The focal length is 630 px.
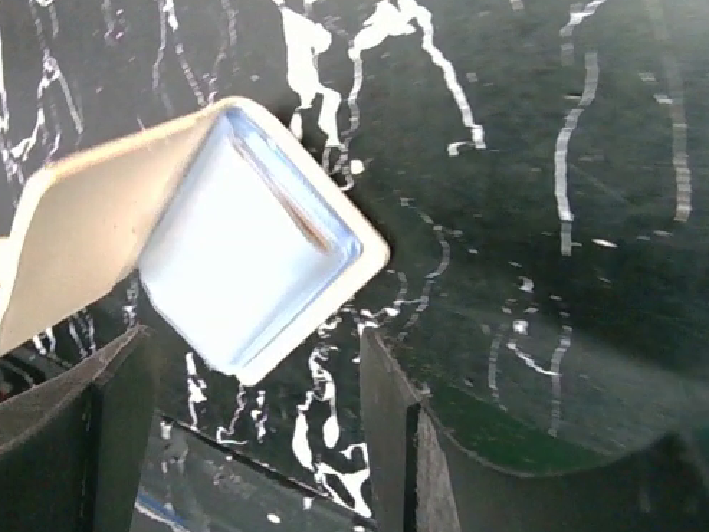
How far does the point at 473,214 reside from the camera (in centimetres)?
19.5

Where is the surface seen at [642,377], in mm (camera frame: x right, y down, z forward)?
(80, 31, 183)

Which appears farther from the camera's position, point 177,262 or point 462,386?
point 177,262

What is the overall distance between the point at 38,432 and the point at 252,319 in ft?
0.550

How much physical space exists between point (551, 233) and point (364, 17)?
0.086 m

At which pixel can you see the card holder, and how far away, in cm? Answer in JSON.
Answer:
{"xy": [252, 246], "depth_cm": 22.9}

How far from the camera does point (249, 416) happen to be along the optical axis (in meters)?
0.280

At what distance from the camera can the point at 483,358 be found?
208 mm

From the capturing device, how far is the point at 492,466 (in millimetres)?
64

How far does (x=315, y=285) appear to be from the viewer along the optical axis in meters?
0.226

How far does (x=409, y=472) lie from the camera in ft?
0.292

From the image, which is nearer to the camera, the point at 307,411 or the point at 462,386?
the point at 462,386

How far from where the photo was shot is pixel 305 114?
21.5cm

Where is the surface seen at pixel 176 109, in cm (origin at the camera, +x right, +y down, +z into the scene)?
(-7.3, -6.3, 24.7)

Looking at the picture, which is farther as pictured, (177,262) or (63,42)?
(63,42)

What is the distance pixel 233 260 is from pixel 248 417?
84mm

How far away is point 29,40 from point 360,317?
0.690 ft

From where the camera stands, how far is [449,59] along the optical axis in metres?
0.184
